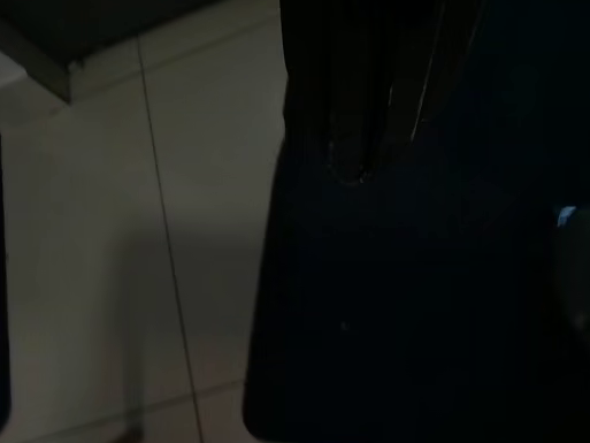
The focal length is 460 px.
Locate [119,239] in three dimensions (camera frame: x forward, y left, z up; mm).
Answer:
(846, 317, -33)

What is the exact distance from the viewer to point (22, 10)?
2.787 ft

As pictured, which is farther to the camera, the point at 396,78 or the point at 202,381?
the point at 202,381

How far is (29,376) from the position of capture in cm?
82.6

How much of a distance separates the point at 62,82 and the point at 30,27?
0.359 feet

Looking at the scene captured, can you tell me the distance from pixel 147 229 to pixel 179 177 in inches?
4.29

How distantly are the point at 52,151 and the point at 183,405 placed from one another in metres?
0.56

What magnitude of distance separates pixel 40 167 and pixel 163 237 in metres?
0.32

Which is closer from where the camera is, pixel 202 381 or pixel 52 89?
pixel 202 381

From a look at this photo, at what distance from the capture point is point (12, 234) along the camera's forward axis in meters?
0.91

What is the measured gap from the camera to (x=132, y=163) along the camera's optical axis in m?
0.88

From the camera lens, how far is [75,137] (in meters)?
0.93

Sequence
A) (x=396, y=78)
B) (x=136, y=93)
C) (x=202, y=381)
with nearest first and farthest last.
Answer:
(x=396, y=78), (x=202, y=381), (x=136, y=93)

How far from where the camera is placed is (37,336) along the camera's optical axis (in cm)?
84.2

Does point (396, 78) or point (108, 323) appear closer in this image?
point (396, 78)

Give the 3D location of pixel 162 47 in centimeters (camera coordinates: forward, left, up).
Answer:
(92.6, 26.1, 34.5)

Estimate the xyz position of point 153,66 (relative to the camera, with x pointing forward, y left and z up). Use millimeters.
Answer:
(920, 277, 306)

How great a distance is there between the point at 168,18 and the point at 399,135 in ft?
3.18

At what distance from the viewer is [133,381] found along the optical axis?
766mm

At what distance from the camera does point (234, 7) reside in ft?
2.96

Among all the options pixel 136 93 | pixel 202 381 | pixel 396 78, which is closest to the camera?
pixel 396 78

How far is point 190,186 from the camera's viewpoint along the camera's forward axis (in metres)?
0.83

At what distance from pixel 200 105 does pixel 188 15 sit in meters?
0.21
